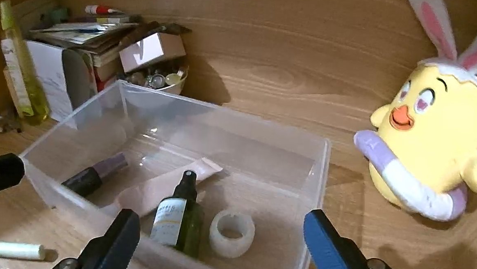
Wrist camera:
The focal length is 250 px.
1. Does the tape roll measure less than 2 cm from side to side?
A: No B: Yes
A: No
